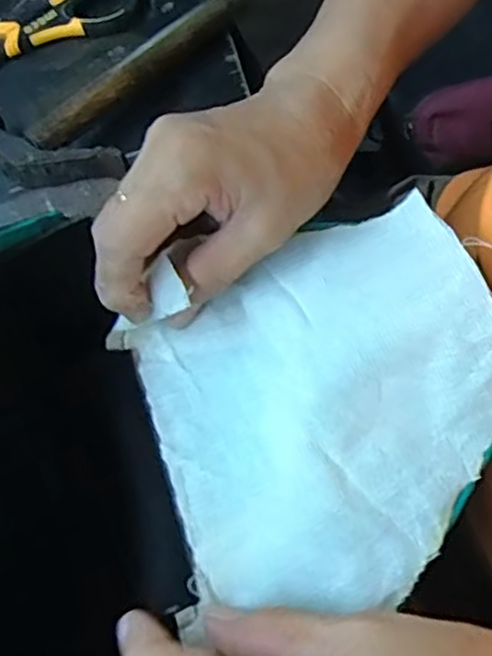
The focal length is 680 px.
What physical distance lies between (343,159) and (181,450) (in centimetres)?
13.8

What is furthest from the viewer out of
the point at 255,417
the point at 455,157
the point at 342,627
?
the point at 455,157

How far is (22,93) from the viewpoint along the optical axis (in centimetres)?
42.1

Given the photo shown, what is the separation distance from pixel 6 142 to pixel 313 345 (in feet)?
0.691

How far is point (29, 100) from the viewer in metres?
0.418

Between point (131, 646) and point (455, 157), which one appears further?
point (455, 157)

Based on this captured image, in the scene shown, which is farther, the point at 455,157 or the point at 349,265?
the point at 455,157

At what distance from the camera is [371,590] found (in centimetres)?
25.3

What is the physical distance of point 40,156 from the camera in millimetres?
352

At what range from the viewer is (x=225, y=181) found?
263mm

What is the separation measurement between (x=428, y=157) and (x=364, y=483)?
40.7cm

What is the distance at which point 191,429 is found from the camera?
0.296 metres

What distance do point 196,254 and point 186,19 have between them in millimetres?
182

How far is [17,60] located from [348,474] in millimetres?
340

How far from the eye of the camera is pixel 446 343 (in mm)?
246

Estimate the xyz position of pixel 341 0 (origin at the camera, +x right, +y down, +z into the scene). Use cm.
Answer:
(4.6, -15.9, 30.5)

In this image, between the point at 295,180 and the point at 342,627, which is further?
the point at 295,180

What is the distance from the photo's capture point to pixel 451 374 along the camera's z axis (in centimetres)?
25.2

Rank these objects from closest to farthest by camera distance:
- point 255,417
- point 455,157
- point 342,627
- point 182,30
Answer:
point 342,627 → point 255,417 → point 182,30 → point 455,157

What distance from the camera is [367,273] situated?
0.279 meters

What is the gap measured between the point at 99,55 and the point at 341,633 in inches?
13.98

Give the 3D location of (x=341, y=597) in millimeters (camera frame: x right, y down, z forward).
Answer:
(34, 89, 254)

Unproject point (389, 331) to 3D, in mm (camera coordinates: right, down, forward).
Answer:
(53, 0, 252)
